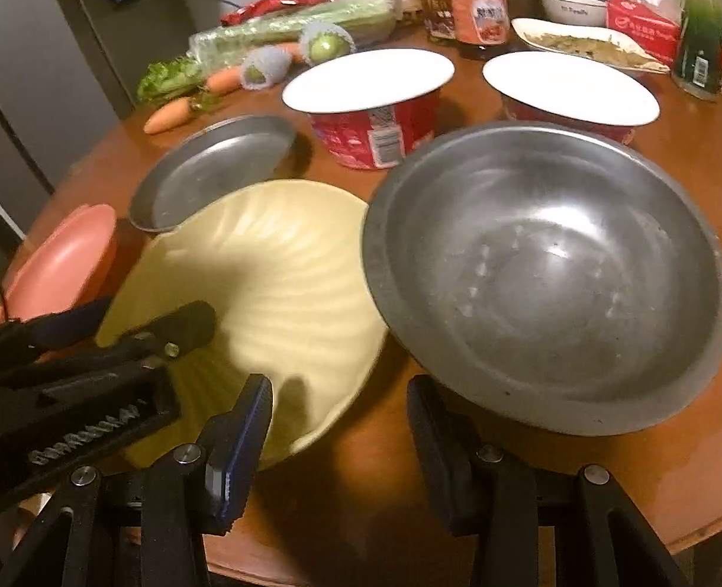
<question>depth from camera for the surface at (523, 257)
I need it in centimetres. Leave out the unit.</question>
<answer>15.6</answer>
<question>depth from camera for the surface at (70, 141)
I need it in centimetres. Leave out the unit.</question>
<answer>76.4</answer>
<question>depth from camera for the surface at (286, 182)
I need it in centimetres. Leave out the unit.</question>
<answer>18.4</answer>
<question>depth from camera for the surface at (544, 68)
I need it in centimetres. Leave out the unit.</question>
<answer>18.9</answer>
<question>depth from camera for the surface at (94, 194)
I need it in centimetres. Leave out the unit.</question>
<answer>32.7</answer>
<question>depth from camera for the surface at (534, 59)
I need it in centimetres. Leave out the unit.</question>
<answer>19.0</answer>
